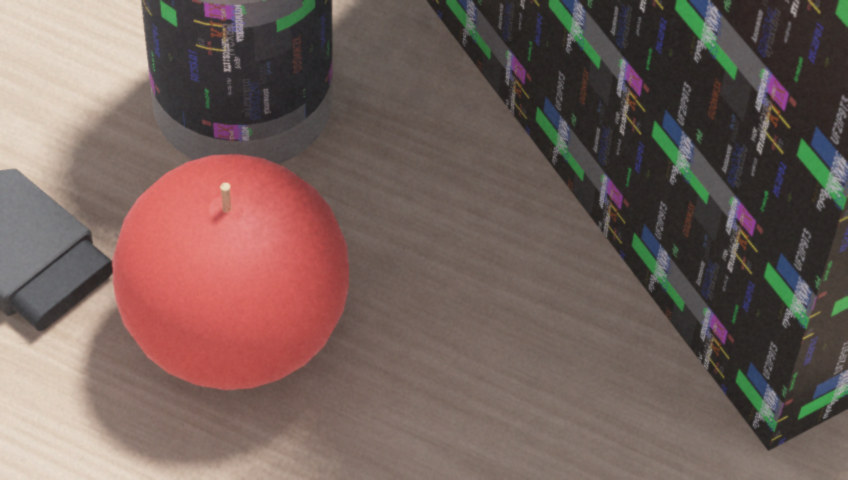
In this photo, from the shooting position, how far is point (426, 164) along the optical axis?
69.7 centimetres

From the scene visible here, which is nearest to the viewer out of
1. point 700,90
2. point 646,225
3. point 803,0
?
point 803,0

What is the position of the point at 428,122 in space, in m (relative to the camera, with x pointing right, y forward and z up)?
(0.001, 0.707, 0.036)

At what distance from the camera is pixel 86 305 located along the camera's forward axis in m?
0.665

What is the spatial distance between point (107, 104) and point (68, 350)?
9.0 centimetres

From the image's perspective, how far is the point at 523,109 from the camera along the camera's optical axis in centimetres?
69.9

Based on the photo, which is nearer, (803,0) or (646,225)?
(803,0)

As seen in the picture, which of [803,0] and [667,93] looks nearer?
[803,0]

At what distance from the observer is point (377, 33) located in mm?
726

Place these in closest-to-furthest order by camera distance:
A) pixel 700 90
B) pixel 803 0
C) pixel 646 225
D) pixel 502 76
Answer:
1. pixel 803 0
2. pixel 700 90
3. pixel 646 225
4. pixel 502 76

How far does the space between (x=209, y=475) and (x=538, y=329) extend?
10.5 cm

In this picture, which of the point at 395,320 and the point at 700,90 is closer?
the point at 700,90

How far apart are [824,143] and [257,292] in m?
0.158

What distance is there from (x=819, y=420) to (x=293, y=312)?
0.154 m

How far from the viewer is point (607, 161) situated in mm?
659

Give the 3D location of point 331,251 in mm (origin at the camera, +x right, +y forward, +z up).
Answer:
(-25, 622, -3)

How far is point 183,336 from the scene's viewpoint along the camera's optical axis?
0.611 m

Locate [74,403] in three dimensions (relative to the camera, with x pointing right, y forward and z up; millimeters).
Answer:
(-99, 646, -46)

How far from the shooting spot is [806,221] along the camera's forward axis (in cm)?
56.6

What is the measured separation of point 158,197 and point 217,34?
0.173 feet

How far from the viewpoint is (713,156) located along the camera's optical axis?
596 millimetres

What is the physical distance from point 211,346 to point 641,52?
13.9 cm

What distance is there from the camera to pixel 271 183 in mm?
621
